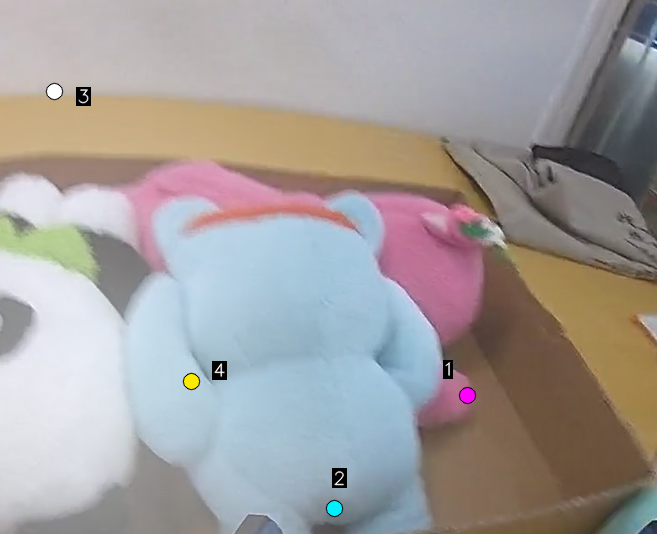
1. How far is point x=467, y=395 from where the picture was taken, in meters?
0.369m.
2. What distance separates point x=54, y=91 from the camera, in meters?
0.828m.
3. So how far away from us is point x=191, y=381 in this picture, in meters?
0.225m.
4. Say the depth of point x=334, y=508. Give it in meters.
0.229m.
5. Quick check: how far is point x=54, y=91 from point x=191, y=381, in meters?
0.817m.
